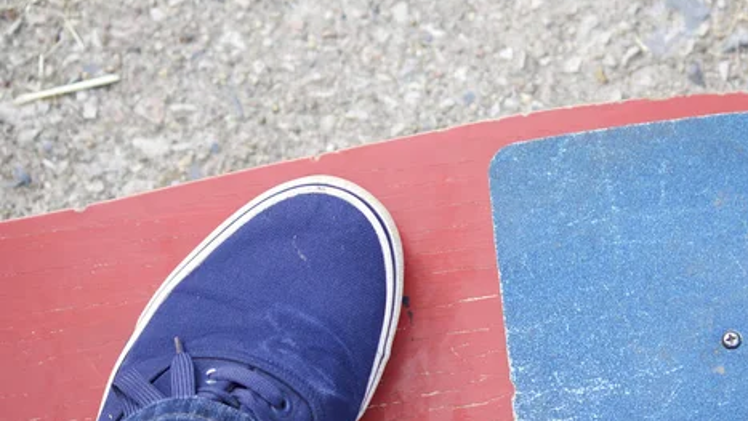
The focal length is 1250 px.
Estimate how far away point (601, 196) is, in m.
0.53
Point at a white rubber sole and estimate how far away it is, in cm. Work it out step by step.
Position in the image: (261, 205)
Edges: (156, 292), (399, 247)
Size in the image = sqrt((399 - 156)**2 + (292 - 247)**2) = 247 px
Real size ~ 10.4 cm
Depth = focal length * real size / size in the image = 1250 * 10.4 / 247 = 52.6 cm
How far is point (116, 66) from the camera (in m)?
0.56
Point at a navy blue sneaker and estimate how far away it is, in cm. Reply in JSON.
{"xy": [277, 324], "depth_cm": 51.8}
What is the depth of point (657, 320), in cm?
52.3
